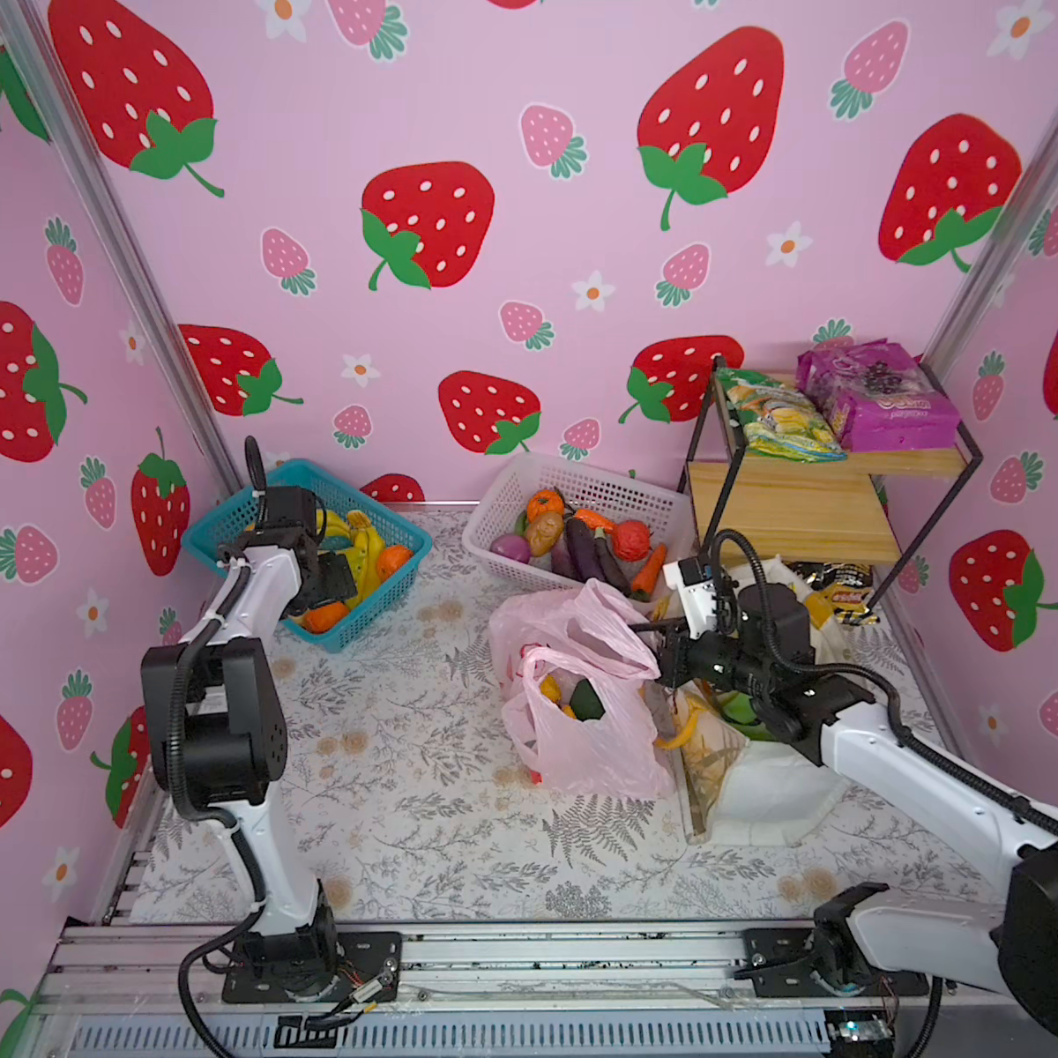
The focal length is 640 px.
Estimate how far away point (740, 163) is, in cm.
83.1
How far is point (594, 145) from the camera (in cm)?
81.8
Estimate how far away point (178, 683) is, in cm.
51.8
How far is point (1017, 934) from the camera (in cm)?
43.5
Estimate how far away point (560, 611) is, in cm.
76.3
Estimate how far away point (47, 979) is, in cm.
75.4
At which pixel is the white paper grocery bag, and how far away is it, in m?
(775, 794), 0.762 m
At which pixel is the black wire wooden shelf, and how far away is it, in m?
(740, 502), 0.864 m
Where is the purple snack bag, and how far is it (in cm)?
(878, 396), 79.6 cm
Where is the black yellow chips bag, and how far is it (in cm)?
(838, 591), 100.3 cm
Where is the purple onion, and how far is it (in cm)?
(514, 547), 110.7 cm
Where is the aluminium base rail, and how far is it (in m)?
(114, 991), 0.747 m
